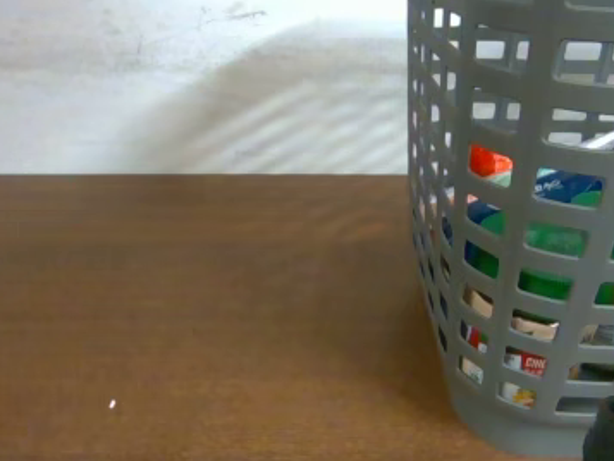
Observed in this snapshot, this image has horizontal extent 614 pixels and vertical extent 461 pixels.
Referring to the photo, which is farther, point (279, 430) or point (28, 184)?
point (28, 184)

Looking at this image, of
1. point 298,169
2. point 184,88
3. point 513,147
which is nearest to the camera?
point 513,147

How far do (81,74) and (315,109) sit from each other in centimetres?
24.5

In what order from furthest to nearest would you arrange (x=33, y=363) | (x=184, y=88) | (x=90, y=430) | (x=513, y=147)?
(x=184, y=88) → (x=33, y=363) → (x=90, y=430) → (x=513, y=147)

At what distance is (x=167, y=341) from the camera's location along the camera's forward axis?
14.85 inches

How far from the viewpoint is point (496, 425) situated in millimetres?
296

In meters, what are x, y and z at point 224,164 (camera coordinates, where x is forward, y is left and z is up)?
(0.626, 0.092, 0.074)

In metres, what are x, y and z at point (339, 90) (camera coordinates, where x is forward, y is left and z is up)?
(0.588, -0.034, 0.147)

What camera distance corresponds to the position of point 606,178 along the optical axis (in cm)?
19.9

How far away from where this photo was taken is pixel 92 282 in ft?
1.433

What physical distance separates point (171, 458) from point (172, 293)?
15.3 centimetres

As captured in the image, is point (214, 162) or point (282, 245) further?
point (214, 162)

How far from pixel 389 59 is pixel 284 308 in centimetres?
30.1

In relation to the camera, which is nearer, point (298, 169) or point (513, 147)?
point (513, 147)

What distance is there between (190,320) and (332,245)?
0.492ft

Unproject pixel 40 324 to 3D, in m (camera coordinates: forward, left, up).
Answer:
(0.393, 0.189, -0.066)

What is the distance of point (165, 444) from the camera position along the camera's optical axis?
0.992ft

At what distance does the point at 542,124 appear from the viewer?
0.193 metres

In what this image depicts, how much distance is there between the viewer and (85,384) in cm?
34.1

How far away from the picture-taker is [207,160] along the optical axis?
0.623 m

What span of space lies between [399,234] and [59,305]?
290 millimetres

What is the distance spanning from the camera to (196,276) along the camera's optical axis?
0.447m

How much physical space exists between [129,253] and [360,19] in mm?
316
